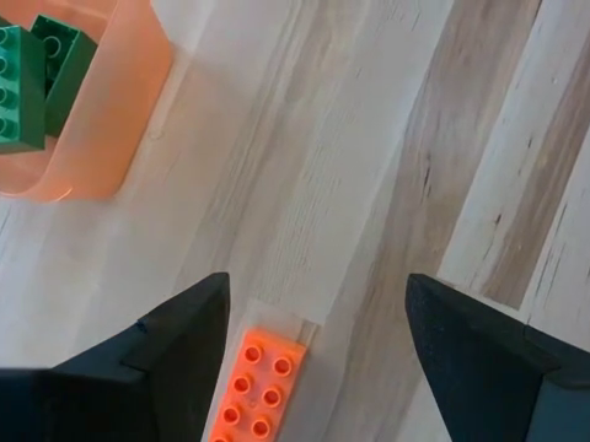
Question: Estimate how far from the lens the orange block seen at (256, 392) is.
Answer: The orange block seen at (256, 392) sits 20.0 cm from the camera.

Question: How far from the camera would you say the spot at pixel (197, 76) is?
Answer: The camera sees the spot at pixel (197, 76) at a depth of 23.7 cm.

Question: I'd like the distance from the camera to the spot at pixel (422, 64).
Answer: The scene depth at the spot at pixel (422, 64) is 22.0 cm.

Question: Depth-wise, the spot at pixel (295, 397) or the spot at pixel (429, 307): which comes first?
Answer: Between the spot at pixel (295, 397) and the spot at pixel (429, 307), the one closer to the camera is the spot at pixel (429, 307).

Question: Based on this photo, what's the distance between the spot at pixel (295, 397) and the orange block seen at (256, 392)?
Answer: Taking depth into account, the spot at pixel (295, 397) and the orange block seen at (256, 392) are 2.3 cm apart.

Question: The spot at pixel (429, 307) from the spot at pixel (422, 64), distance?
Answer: The direct distance between the spot at pixel (429, 307) and the spot at pixel (422, 64) works out to 17.0 cm.

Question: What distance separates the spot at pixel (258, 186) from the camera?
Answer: Looking through the camera, the spot at pixel (258, 186) is about 22.4 cm away.

